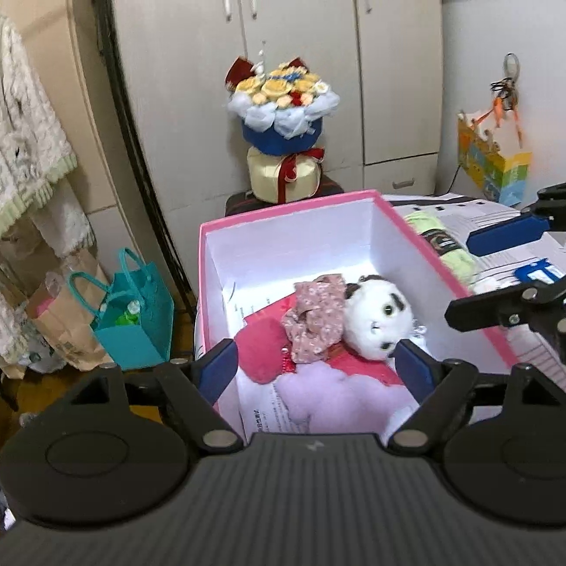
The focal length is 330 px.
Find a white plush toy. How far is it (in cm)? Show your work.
Pixel: (377, 318)
Edge pixels: (376, 361), (381, 277)
Size in the image = sqrt((381 - 376)^2 + (361 - 277)^2) = 84 px
True size: about 7.8 cm
Depth = focal length * true size / size in the image = 330 * 7.8 / 84 = 30.6 cm
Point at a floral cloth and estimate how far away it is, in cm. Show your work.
Pixel: (314, 322)
Edge pixels: (311, 362), (314, 280)
Size in the image = sqrt((314 - 311)^2 + (362 - 280)^2) = 82 px
True size: about 7.5 cm
Depth = focal length * true size / size in the image = 330 * 7.5 / 82 = 30.2 cm
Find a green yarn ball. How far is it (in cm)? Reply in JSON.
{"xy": [445, 244], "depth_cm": 36.2}
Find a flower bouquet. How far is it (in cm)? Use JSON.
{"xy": [281, 126], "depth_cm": 66.5}
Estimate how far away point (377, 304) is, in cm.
28.4
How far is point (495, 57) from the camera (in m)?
0.731
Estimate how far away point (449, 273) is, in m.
0.259
